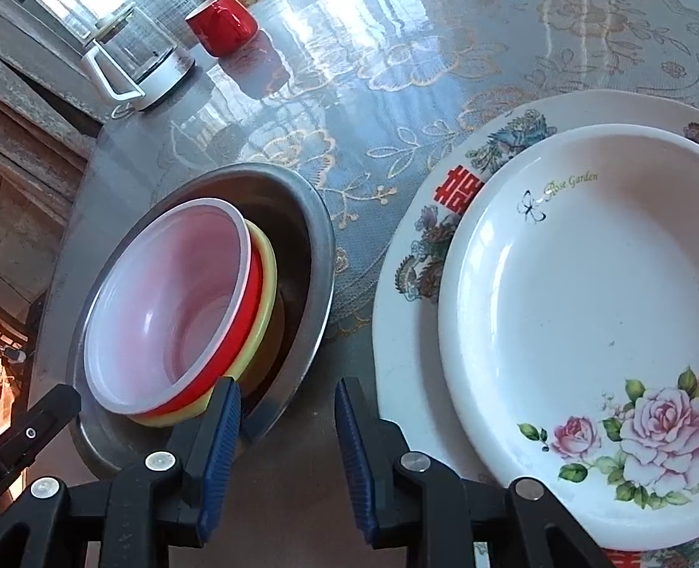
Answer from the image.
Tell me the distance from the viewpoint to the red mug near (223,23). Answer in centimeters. 44 cm.
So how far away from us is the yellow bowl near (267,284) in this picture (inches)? 6 in.
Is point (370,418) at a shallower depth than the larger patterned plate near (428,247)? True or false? True.
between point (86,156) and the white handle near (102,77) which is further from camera Point (86,156).
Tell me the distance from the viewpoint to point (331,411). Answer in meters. 0.17 m.
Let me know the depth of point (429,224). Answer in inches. 6 in.
